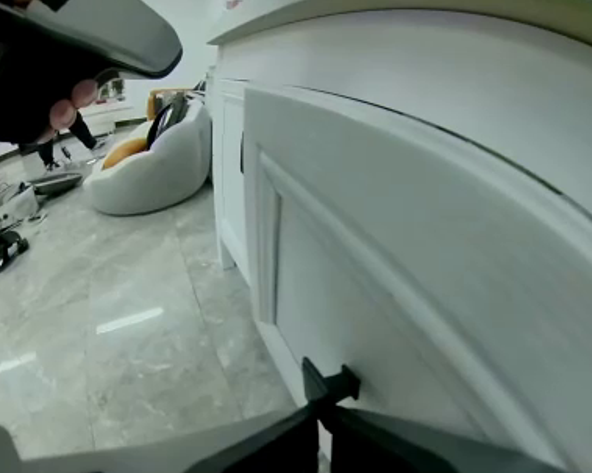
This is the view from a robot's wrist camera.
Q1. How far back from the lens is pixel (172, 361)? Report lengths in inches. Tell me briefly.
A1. From the viewpoint of this photo, pixel (172, 361) is 24.4 inches away.

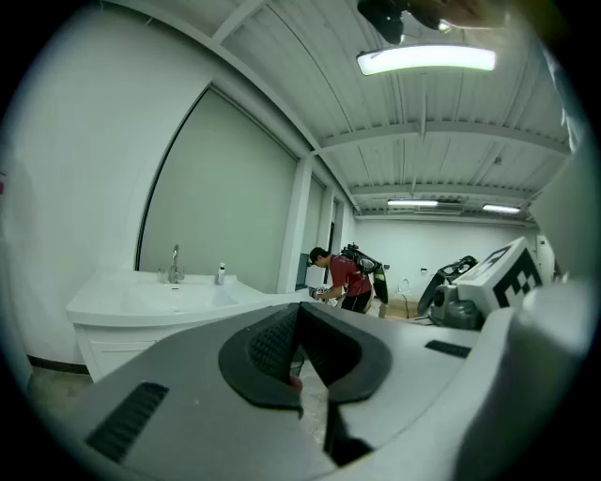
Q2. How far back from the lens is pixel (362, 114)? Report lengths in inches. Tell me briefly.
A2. From the viewpoint of this photo, pixel (362, 114) is 57.8 inches away.

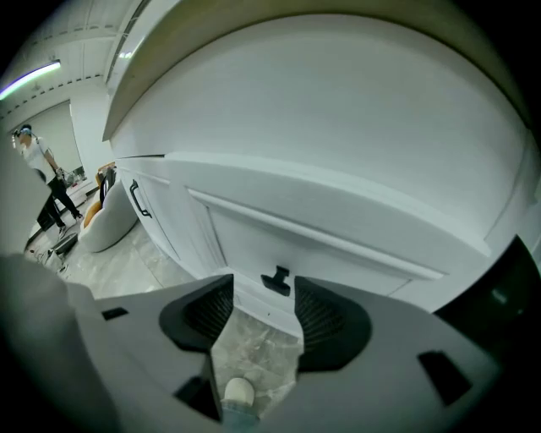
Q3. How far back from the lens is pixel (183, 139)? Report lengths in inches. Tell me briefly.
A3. From the viewpoint of this photo, pixel (183, 139) is 3.6 inches away.

